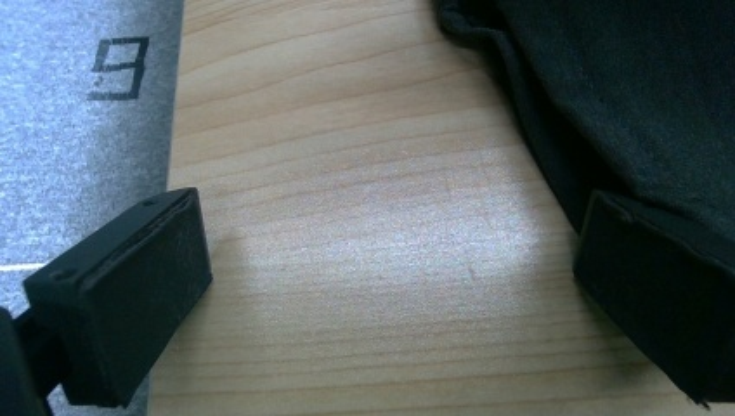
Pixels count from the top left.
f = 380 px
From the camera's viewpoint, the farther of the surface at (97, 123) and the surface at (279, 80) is the surface at (97, 123).
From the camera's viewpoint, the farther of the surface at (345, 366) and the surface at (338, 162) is the surface at (338, 162).
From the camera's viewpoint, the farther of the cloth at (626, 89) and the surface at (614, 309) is the cloth at (626, 89).
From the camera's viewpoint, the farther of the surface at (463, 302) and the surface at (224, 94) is the surface at (224, 94).
